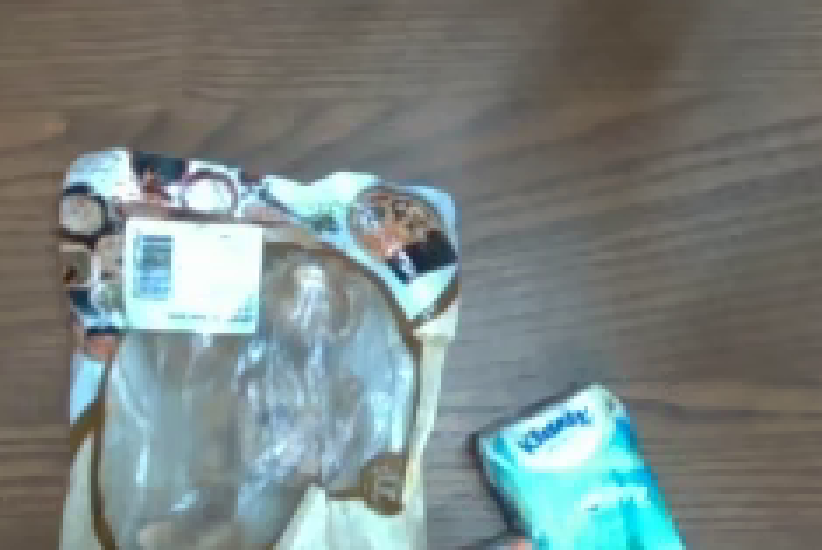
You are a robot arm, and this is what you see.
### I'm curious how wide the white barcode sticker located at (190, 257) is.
4.9 cm

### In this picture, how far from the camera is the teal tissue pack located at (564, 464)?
41.3 cm

